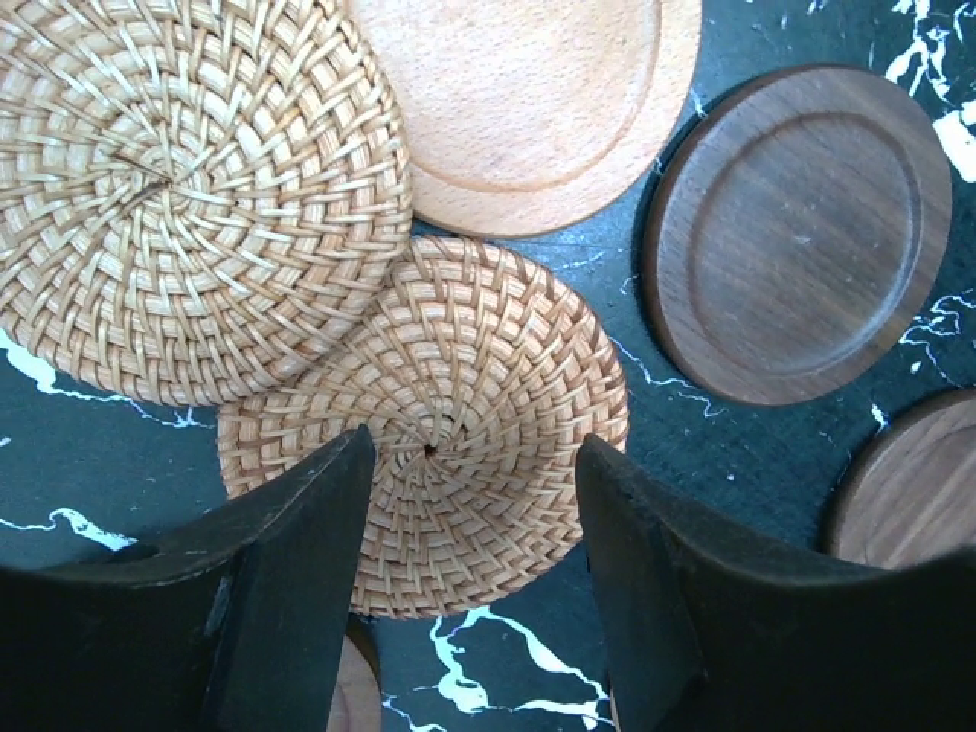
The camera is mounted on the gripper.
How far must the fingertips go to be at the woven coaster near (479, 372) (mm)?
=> Approx. 19 millimetres
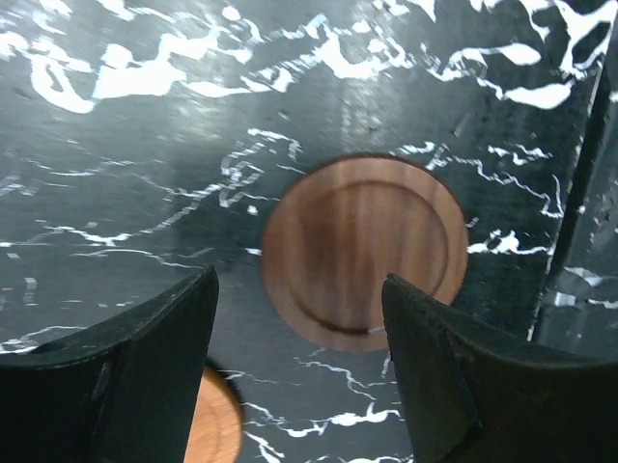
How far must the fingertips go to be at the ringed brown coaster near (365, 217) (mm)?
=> Approx. 39 millimetres
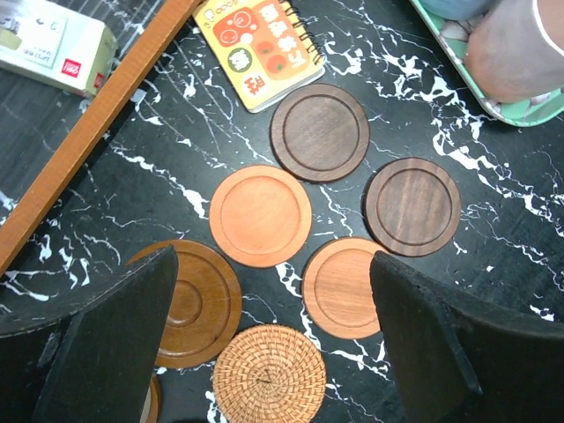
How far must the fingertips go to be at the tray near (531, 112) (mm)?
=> Approx. 316 millimetres
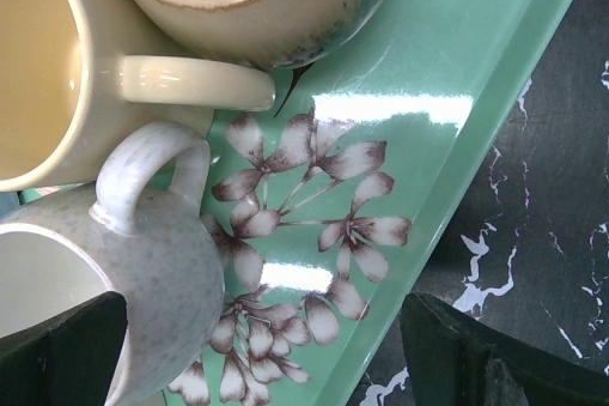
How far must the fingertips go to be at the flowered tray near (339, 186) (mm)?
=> Approx. 89 millimetres
